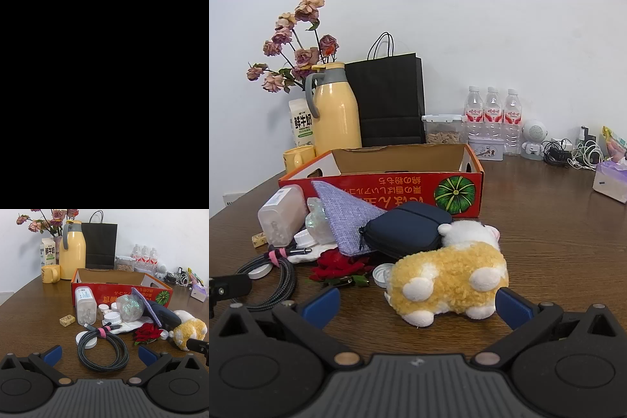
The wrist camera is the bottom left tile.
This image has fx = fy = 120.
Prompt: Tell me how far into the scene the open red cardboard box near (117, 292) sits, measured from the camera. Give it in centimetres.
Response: 33.4

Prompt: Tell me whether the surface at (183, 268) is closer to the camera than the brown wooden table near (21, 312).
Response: no

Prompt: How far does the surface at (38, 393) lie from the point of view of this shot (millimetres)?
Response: 43

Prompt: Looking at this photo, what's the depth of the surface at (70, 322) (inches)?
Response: 10.5

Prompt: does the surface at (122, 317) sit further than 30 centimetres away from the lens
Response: no

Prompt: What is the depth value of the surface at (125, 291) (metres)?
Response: 0.335

